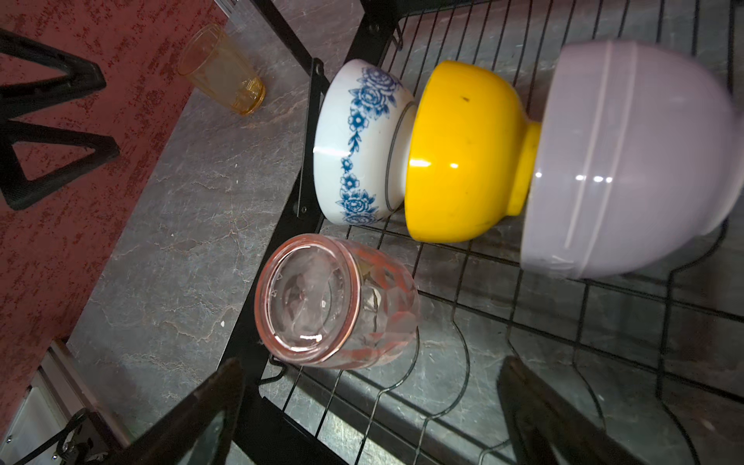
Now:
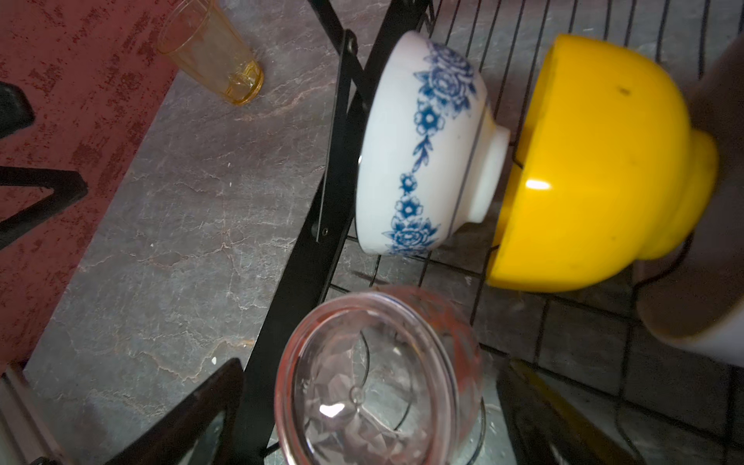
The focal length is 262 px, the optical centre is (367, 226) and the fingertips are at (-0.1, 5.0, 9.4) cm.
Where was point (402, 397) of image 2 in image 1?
[334, 301]
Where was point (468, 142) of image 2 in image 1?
[388, 135]
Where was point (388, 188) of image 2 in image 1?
[333, 168]
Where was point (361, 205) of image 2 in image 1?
[317, 182]
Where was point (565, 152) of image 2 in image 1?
[431, 140]
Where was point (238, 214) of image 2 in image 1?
[243, 206]
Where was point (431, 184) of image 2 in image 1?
[363, 164]
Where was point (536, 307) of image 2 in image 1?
[461, 263]
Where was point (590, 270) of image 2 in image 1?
[464, 218]
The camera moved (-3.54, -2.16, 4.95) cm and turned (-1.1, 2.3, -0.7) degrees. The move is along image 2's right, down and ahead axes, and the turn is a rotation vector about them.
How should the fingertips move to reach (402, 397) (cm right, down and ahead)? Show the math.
Match in image 1: (334, 301)
Lens distortion: small
Without the rotation = (334, 301) rotated by (1.1, -2.3, 0.7) degrees = (323, 296)
Disparity in y = 296 − 397 = -101 px
Pixels from centre = 296 − 226 = 70 px
Depth = (focal length × move down − pixels from centre × move ahead) / disparity = (262 × (-2.16) − 70 × 4.95) / (-101) = (-565.92 − 346.5) / (-101) = -912.42 / (-101) = 9.0 cm
Right of the camera ≈ 1.2 cm
Down from the camera ≈ 5.6 cm
From the fingertips = (right, down, depth) − fingertips = (1.2, 5.6, 9.0) − (-0.1, 5.0, 9.4) = (1.3, 0.6, -0.4) cm
Between the fingers? yes
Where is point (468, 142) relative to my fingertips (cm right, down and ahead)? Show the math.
Match in image 1: (388, 135)
Lens distortion: small
Without the rotation = (388, 135) rotated by (1.1, -2.3, 0.7) degrees = (379, 130)
Disparity in x = 379 − 468 = -89 px
Pixels from centre = 379 − 367 = 12 px
Depth = (focal length × move right − pixels from centre × move ahead) / disparity = (262 × (-3.54) − 12 × 4.95) / (-89) = (-927.48 − 59.4) / (-89) = -986.88 / (-89) = 11.1 cm
Right of the camera ≈ 4.3 cm
Down from the camera ≈ -3.3 cm
From the fingertips = (right, down, depth) − fingertips = (4.3, -3.3, 11.1) − (-0.1, 5.0, 9.4) = (4.4, -8.3, 1.7) cm
Between the fingers? no
